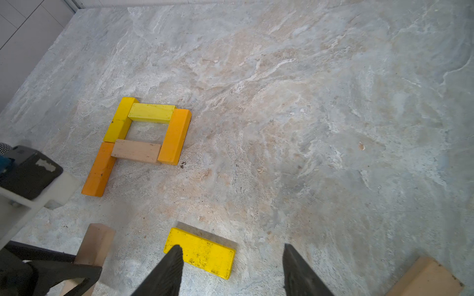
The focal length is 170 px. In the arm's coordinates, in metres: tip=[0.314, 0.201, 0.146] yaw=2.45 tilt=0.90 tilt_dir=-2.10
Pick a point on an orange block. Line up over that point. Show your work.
Orange block: at (96, 182)
Spot straight below the gripper: (250, 243)
Offset right in the image ≈ -0.251 m
Offset up in the image ≈ 0.082 m
Image right, in the arm's axes = (cos(yaw), sin(yaw)) = (cos(2.45), sin(2.45)) = (-0.770, 0.638)
Image up, in the arm's axes = (-sin(yaw), cos(yaw)) = (-0.638, -0.770)
Move = offset right × image right + offset up × image up = -0.251 × (-0.770, 0.638) + 0.082 × (-0.638, -0.770) = (0.141, -0.223) m
Target = tip + move = (0.314, 0.201) + (0.141, -0.223) = (0.455, -0.022) m
Length of the move = √(0.141² + (-0.223)²) = 0.264 m
Lined up before moving (within 0.02 m)? 0.264 ≥ 0.02, so no
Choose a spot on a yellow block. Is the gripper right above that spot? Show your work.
Yellow block: at (205, 254)
Spot straight below the gripper: (250, 243)
Offset right in the image ≈ -0.057 m
Offset up in the image ≈ -0.012 m
Image right, in the arm's axes = (cos(yaw), sin(yaw)) = (cos(2.45), sin(2.45)) = (-0.770, 0.638)
Image up, in the arm's axes = (-sin(yaw), cos(yaw)) = (-0.638, -0.770)
Move = offset right × image right + offset up × image up = -0.057 × (-0.770, 0.638) + (-0.012) × (-0.638, -0.770) = (0.052, -0.027) m
Target = tip + move = (0.314, 0.201) + (0.052, -0.027) = (0.366, 0.174) m
Length of the move = √(0.052² + (-0.027)²) = 0.059 m
Lined up (within 0.02 m)? 0.059 ≥ 0.02, so no
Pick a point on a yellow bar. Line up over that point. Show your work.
Yellow bar: at (155, 113)
Spot straight below the gripper: (250, 243)
Offset right in the image ≈ -0.164 m
Offset up in the image ≈ 0.198 m
Image right, in the arm's axes = (cos(yaw), sin(yaw)) = (cos(2.45), sin(2.45)) = (-0.770, 0.638)
Image up, in the arm's axes = (-sin(yaw), cos(yaw)) = (-0.638, -0.770)
Move = offset right × image right + offset up × image up = -0.164 × (-0.770, 0.638) + 0.198 × (-0.638, -0.770) = (0.000, -0.257) m
Target = tip + move = (0.314, 0.201) + (0.000, -0.257) = (0.314, -0.056) m
Length of the move = √(0.000² + (-0.257)²) = 0.257 m
Lined up before moving (within 0.02 m)? 0.257 ≥ 0.02, so no
